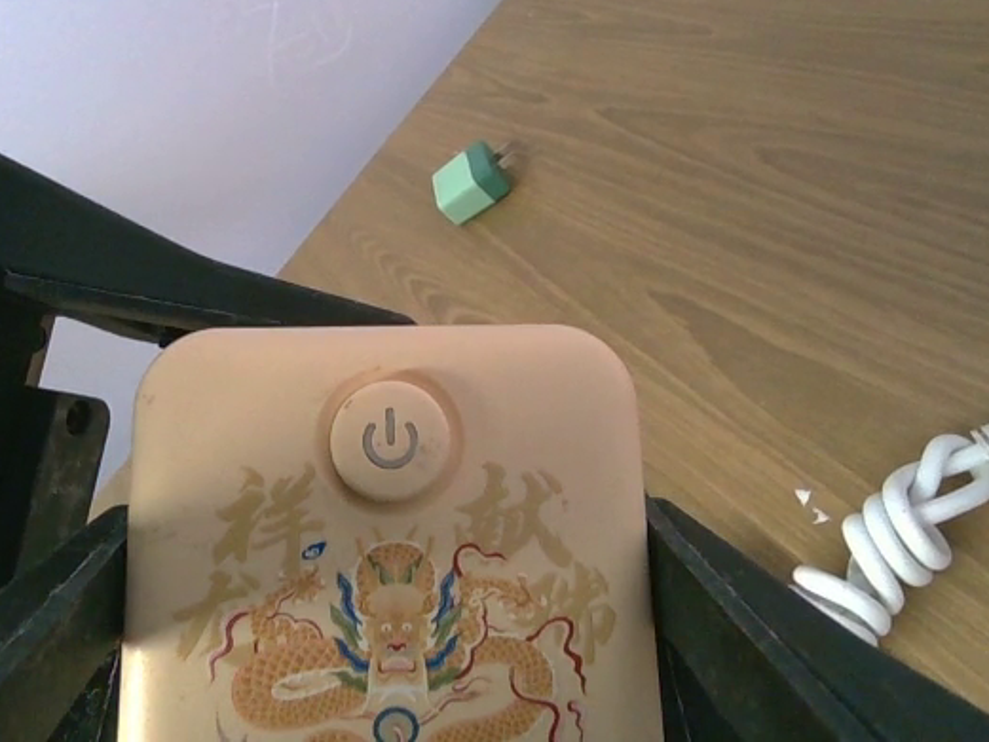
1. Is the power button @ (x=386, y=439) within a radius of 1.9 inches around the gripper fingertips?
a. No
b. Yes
b
